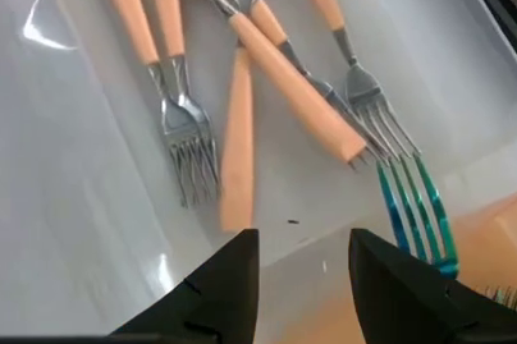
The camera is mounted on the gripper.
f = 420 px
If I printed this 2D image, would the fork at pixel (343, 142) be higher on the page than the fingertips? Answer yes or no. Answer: yes
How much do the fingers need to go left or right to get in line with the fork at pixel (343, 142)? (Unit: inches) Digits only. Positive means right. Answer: 1.1
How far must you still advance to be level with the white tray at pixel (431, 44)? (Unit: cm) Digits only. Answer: 17.4
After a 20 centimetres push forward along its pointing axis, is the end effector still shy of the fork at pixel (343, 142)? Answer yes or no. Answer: no
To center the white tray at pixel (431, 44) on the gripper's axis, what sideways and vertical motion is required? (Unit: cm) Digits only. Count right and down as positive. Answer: [8.5, -4.5]
